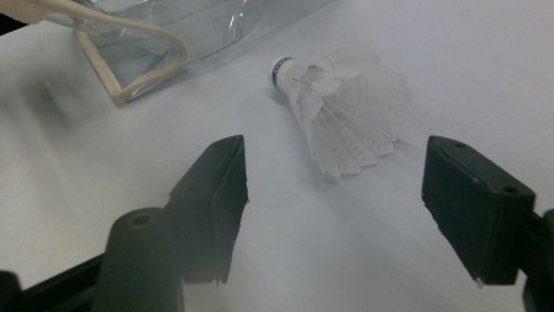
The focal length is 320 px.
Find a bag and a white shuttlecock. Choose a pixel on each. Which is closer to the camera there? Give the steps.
Bag: pixel (158, 16), depth ≈ 35.5 cm
White shuttlecock: pixel (357, 134), depth ≈ 19.6 cm
Comparison: 19.6 < 35.5
Closer to the camera: white shuttlecock
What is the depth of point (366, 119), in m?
0.199
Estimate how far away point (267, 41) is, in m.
0.287
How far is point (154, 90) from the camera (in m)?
0.263
